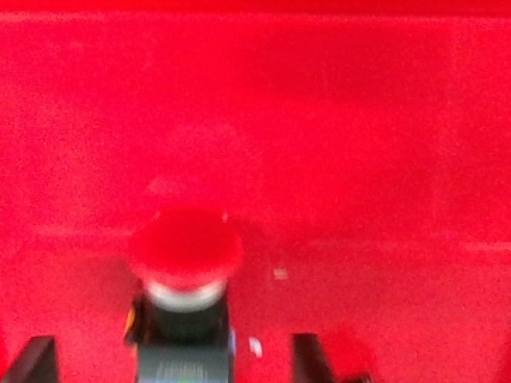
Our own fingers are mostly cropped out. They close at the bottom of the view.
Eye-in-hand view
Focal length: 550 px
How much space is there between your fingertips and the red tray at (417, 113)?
That's about 4.6 inches.
